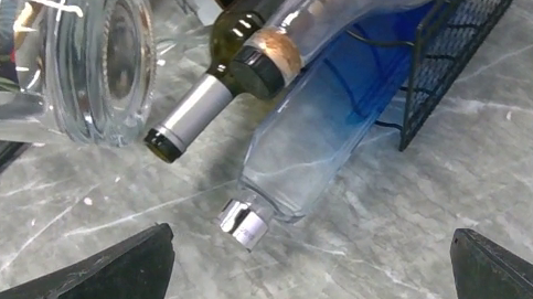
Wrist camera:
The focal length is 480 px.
Query: How much approach distance remains between the fingertips and the black cap at x=252, y=66? Roughly is fine. Don't use digits.
Result: Eleven centimetres.
Query: what sideways move puts the gripper in line with the black cap at x=252, y=66? Roughly is fine. Don't use digits.
Result: Left: three centimetres.
